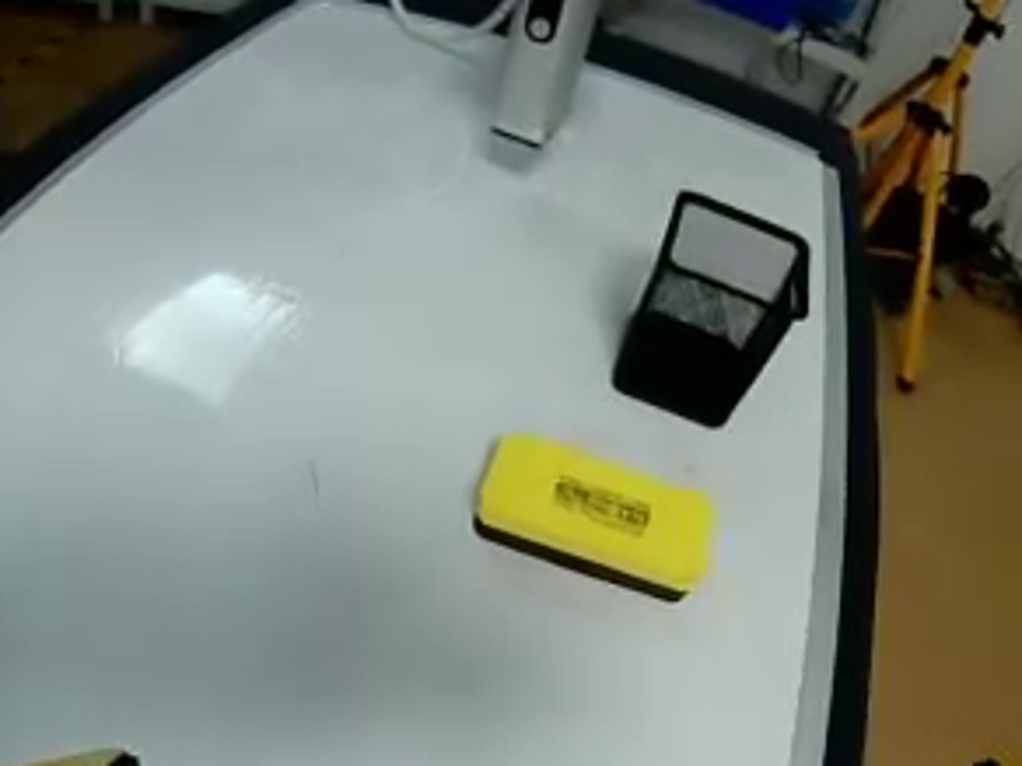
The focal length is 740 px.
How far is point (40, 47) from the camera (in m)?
1.855
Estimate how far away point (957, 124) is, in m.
1.686
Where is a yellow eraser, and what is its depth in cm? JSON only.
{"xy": [565, 505], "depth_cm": 33.7}
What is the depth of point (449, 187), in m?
0.500
